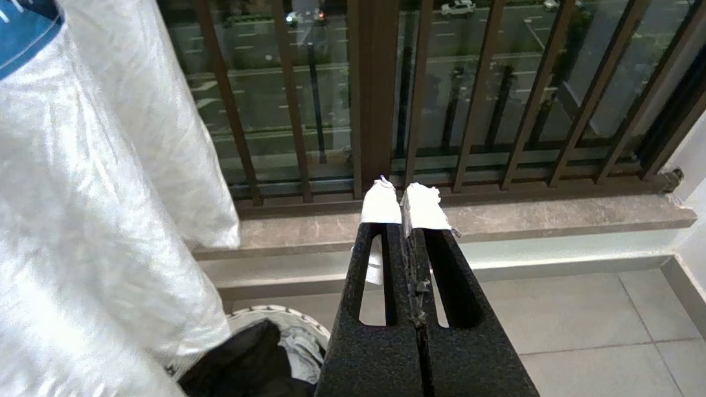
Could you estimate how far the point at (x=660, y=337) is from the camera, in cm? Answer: 114.9 cm
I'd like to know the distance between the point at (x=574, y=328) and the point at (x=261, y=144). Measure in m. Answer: 1.018 m
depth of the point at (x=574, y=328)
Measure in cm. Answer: 117.3 cm
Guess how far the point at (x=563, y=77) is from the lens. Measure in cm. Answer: 95.0 cm
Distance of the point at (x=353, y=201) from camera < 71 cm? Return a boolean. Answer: False
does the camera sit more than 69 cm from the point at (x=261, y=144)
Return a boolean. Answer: True
